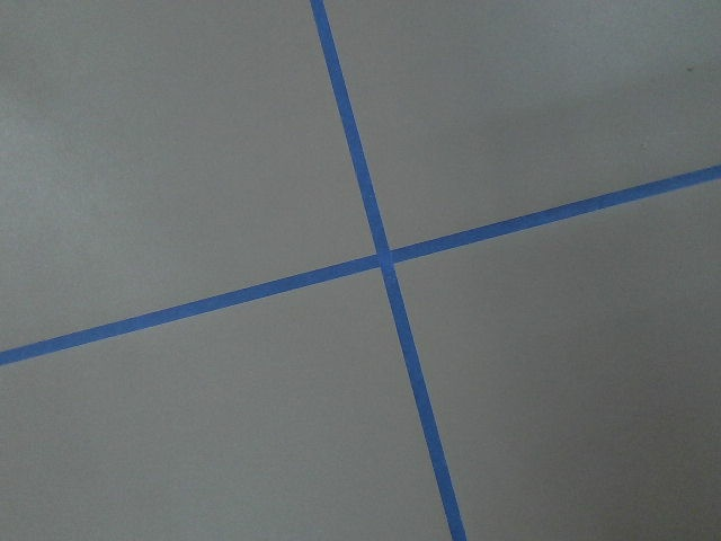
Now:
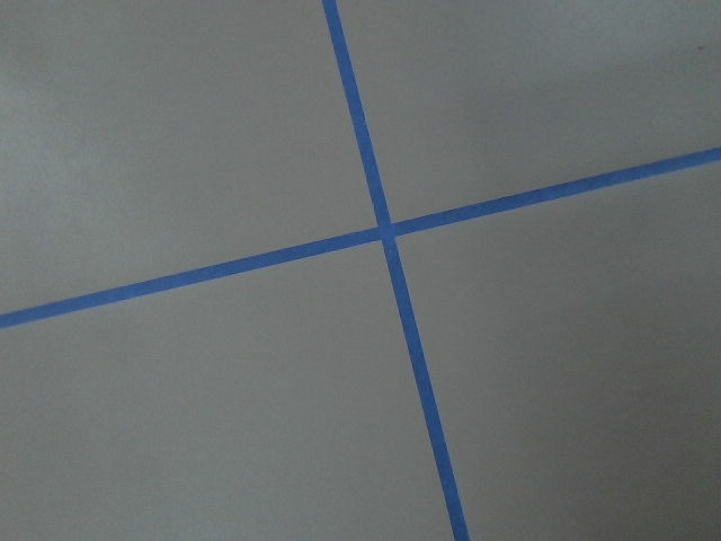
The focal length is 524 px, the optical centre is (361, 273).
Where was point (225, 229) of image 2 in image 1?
[229, 259]
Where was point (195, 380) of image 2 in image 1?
[203, 406]
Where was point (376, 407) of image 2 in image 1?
[379, 430]
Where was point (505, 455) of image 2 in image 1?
[505, 475]
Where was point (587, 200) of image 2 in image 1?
[581, 223]
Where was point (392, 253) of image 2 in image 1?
[391, 279]
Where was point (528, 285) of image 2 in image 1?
[525, 308]
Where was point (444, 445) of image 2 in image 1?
[445, 466]
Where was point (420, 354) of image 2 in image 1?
[421, 377]
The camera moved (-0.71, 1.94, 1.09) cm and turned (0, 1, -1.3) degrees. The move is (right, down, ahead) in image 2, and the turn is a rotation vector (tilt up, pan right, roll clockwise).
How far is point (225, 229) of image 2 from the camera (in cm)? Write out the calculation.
In image 1: (229, 259)
Lens distortion: small
Without the rotation = (229, 259) rotated by (0, -1, 1.3) degrees = (220, 256)
Shift in y = 256 - 229 = 27 px
Pixels from centre = 256 - 273 = -17 px
Depth = (focal length * move down - pixels from centre * move ahead) / shift = (524 * 1.94 - (-17) * 1.09) / 27 = (1016.56 - (-18.53)) / 27 = 1035.09 / 27 = 38.3 cm
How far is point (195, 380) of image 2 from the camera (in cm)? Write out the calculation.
In image 1: (203, 406)
Lens distortion: small
Without the rotation = (203, 406) rotated by (0, -1, 1.3) degrees = (190, 403)
Shift in y = 403 - 380 = 23 px
Pixels from centre = 403 - 273 = 130 px
Depth = (focal length * move down - pixels from centre * move ahead) / shift = (524 * 1.94 - 130 * 1.09) / 23 = (1016.56 - 141.7) / 23 = 874.86 / 23 = 38.0 cm
